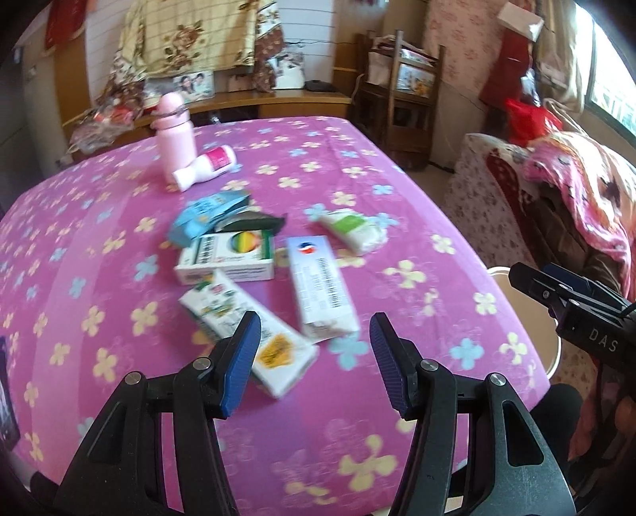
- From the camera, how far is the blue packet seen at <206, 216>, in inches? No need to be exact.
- About 10 in
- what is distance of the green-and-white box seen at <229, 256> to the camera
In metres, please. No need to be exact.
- About 0.24 m
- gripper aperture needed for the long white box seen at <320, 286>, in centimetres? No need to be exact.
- About 5 cm
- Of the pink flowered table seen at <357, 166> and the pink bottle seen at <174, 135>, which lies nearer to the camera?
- The pink bottle
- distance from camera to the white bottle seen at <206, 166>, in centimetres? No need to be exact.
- About 36 cm
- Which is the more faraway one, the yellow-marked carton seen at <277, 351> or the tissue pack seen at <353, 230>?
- The tissue pack
